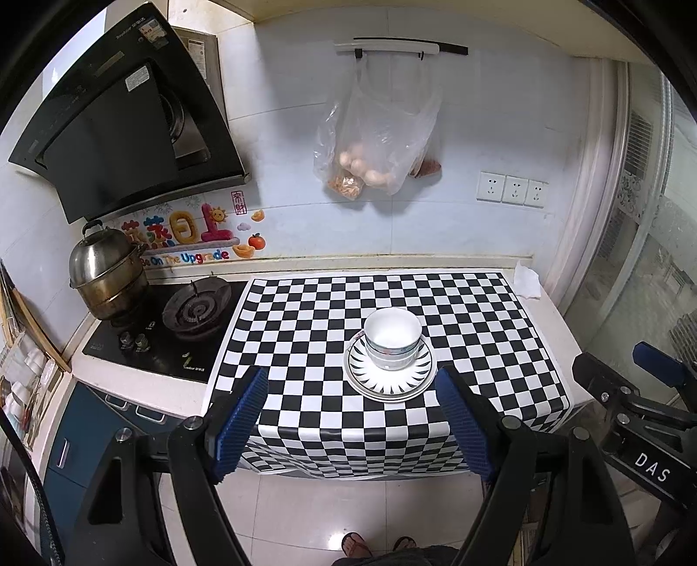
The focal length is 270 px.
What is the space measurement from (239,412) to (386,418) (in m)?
0.435

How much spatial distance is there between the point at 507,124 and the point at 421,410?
735 mm

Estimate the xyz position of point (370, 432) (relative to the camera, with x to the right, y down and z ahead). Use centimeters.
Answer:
(4.0, 25.3, 44.2)

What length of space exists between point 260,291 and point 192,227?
0.336 m

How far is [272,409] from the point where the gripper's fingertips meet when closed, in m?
0.435

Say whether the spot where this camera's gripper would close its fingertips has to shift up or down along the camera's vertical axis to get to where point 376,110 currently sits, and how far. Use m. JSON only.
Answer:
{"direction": "up", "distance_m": 0.449}

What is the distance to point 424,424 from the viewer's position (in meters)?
0.444

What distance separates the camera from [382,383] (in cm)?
49.8

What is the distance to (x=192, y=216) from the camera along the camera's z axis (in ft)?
2.435

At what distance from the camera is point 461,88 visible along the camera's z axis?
473 millimetres

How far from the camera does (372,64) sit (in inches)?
17.63

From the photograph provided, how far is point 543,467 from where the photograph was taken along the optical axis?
0.188 ft

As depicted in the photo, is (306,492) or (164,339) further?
(306,492)

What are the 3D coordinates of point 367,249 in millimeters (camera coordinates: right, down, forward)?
(54, -138, 808)

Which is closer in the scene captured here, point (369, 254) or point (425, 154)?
point (425, 154)

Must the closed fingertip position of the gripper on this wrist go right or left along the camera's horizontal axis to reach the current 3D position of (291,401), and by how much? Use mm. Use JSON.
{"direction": "left", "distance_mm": 116}

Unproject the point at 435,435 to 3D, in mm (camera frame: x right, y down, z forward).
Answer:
(160, 262, 430)

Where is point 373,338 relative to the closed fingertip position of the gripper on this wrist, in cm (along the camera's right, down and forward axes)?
(4.5, 4.6, 36.0)

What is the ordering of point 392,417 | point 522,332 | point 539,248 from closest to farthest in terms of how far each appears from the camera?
point 392,417, point 522,332, point 539,248

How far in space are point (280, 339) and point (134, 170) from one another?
1.852 ft

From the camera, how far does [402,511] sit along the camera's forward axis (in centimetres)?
79.7

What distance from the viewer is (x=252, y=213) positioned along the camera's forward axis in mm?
740

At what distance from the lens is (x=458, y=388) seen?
97 mm

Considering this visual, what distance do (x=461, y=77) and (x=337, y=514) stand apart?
1499 millimetres

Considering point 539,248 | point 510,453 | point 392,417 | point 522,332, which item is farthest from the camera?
point 539,248

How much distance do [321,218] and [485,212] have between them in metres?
0.486

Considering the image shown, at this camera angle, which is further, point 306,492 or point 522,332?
point 306,492
